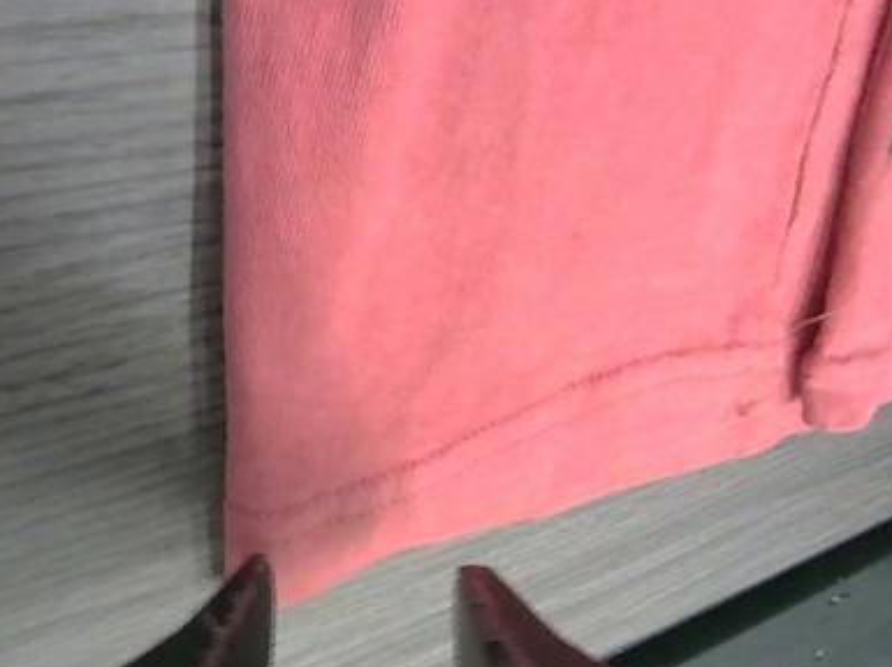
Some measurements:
Q1. how much left or right till im lined up with the salmon cloth at pixel (615, 193)
A rough figure will do.
A1. About 2 in to the right, I think.

Q2. distance from camera to the salmon cloth at pixel (615, 193)? A rough figure will do.
A2. I'd say 7 in.

